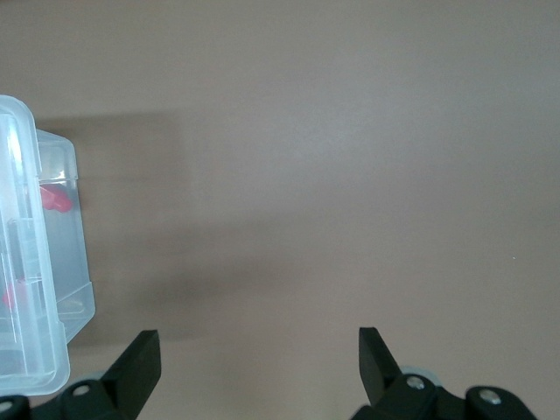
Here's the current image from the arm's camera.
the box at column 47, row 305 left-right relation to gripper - Left.
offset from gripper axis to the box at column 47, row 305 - 29.6cm left and 9.7cm down.
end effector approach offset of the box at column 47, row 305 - 27.2cm.
